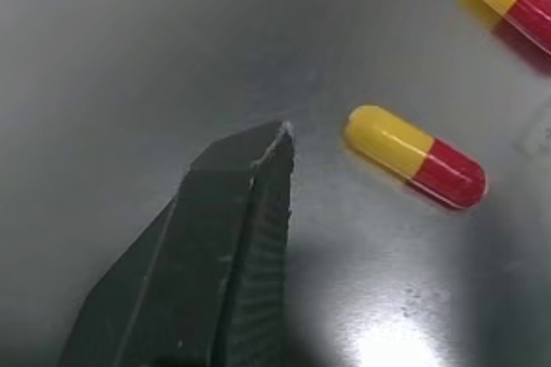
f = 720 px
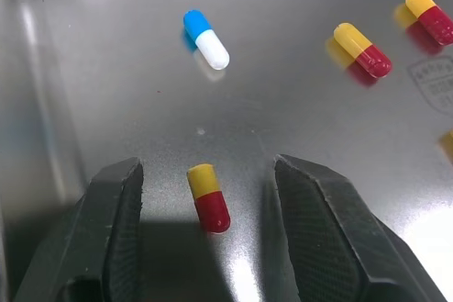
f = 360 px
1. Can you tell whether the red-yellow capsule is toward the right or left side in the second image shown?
right
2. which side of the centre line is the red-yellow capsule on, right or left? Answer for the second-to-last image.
right
